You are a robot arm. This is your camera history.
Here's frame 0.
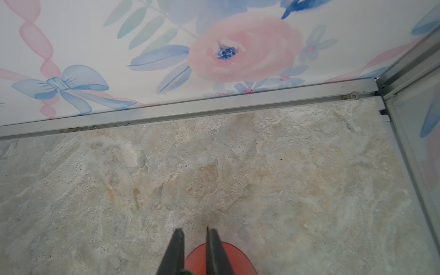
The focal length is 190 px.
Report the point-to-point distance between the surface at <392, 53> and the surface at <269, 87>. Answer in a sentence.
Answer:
My estimate is 163 mm.
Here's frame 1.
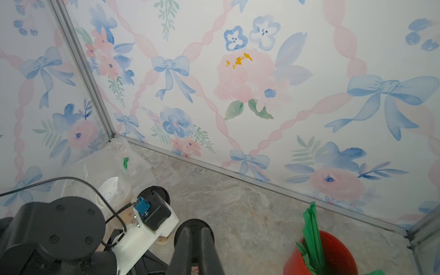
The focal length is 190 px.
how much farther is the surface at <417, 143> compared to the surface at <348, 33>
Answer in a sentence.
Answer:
Depth difference is 87 mm.
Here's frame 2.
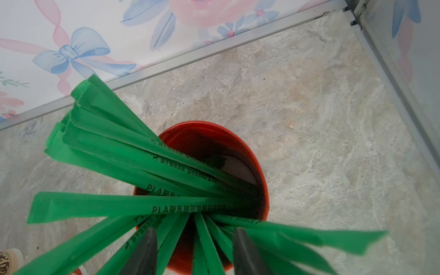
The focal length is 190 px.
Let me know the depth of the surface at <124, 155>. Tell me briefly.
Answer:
Roughly 120 mm from the viewpoint.
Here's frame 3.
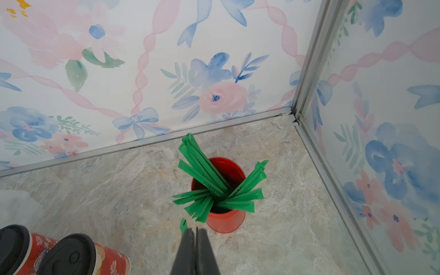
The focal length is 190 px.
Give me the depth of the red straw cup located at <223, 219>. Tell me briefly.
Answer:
Roughly 366 mm from the viewpoint.
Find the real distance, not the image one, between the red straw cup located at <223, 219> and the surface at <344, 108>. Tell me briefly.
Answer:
About 349 mm, straight-line.
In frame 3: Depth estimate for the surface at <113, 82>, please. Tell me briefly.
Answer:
Somewhere near 458 mm.
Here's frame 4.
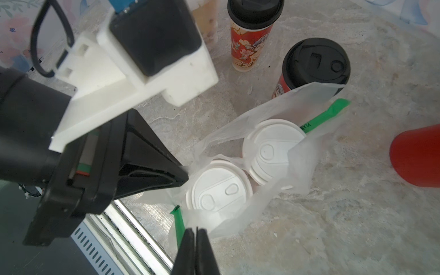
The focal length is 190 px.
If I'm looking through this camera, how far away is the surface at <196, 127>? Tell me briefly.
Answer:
Roughly 459 mm from the viewpoint.
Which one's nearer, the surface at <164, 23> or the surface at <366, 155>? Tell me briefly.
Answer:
Going with the surface at <164, 23>.
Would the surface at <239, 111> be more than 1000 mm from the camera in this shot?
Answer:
Nope
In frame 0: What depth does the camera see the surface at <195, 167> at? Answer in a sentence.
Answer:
That's 305 mm.
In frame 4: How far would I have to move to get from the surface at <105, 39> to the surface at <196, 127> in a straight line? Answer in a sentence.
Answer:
It comes to 387 mm.
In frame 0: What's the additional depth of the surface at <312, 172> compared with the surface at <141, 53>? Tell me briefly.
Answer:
by 55 mm
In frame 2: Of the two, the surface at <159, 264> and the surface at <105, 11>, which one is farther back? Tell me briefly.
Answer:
The surface at <105, 11>, I'd say.
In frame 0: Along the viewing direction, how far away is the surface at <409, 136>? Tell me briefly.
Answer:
Somewhere near 328 mm.
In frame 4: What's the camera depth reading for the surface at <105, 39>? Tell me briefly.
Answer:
Looks like 73 mm.
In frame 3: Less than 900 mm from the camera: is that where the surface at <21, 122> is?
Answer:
Yep
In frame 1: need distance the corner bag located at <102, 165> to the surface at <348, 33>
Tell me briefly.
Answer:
Around 644 mm, point to point.
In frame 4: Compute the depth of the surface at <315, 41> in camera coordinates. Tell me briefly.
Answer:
Depth: 297 mm.
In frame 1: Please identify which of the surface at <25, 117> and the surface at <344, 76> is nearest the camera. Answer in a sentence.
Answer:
The surface at <344, 76> sits closer.
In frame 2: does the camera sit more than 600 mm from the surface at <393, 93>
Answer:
Nope
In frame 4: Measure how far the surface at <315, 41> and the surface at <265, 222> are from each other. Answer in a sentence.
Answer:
It's about 326 mm.
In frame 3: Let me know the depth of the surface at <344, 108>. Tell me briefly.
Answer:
About 461 mm.
